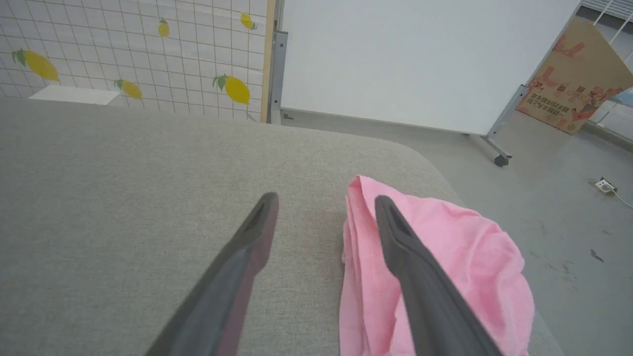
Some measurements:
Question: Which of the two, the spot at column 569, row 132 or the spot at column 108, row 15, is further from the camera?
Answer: The spot at column 569, row 132.

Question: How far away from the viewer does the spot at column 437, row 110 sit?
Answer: 104.8 cm.

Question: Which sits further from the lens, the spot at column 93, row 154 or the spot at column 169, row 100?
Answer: The spot at column 169, row 100.

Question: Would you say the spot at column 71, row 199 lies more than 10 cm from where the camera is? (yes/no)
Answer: Yes.

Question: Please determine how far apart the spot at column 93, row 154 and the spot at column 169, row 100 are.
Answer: 58.8 cm.

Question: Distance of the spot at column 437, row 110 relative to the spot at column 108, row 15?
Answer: 115.5 cm.

